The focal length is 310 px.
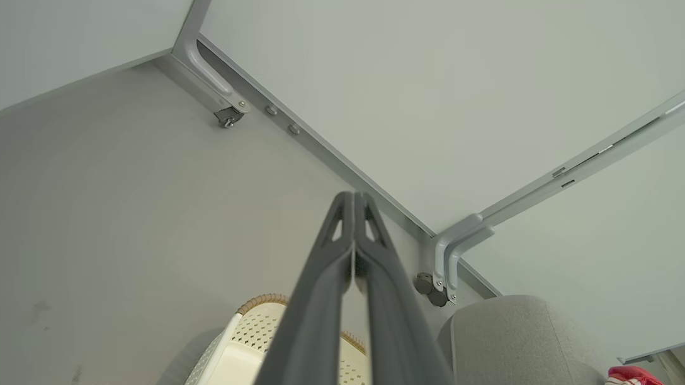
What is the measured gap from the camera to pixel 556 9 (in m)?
0.601

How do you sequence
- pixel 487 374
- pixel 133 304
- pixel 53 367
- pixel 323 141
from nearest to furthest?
pixel 53 367 → pixel 133 304 → pixel 487 374 → pixel 323 141

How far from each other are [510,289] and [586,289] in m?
0.245

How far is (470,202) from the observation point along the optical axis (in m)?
0.929

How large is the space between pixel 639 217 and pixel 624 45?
0.515m

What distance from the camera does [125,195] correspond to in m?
0.529

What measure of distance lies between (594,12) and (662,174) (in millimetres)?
485

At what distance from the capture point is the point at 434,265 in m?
0.939

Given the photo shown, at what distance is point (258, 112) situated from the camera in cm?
88.1

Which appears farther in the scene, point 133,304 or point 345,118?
point 345,118

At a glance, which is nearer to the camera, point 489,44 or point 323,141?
point 489,44

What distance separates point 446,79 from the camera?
72.8 centimetres

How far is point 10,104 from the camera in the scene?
395 mm

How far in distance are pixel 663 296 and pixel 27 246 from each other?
1.667m

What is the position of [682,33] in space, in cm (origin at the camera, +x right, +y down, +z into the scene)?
(70.2, -32.8, 57.7)

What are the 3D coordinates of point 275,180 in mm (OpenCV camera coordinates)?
(-168, -32, 784)

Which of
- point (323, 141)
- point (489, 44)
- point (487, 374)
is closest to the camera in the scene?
point (487, 374)

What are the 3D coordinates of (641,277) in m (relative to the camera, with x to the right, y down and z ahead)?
(0.981, 0.281, 0.970)

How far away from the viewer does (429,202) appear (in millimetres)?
957

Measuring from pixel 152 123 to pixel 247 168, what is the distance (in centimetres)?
21.9

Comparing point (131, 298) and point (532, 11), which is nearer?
point (131, 298)

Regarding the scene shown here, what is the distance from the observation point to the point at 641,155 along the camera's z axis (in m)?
0.746

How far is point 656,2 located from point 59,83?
42.53 inches
